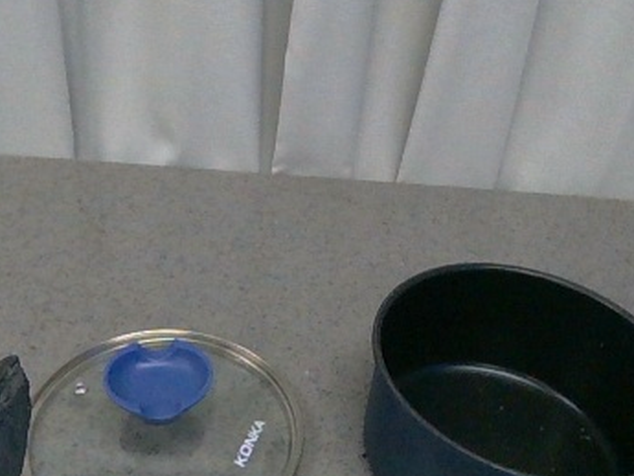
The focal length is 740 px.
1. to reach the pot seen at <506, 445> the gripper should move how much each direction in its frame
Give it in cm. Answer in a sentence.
To bring the fingertips to the pot seen at <506, 445>, the gripper must move 13.9 centimetres right, 25.9 centimetres down and 24.7 centimetres forward.
